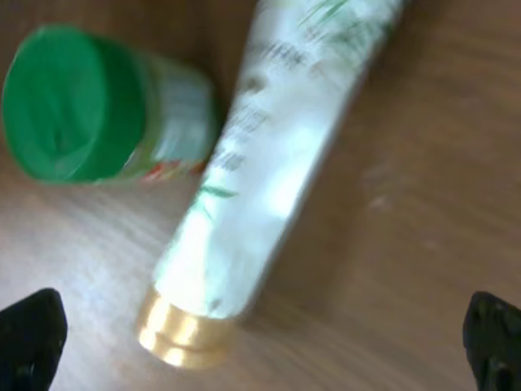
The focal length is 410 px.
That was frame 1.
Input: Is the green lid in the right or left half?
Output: Left.
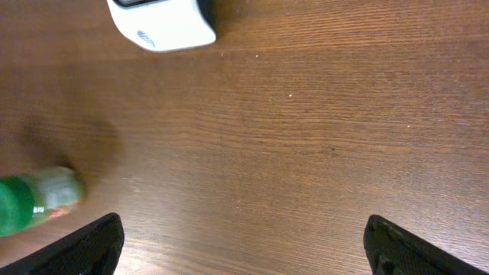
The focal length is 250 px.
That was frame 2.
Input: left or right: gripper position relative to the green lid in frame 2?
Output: Right.
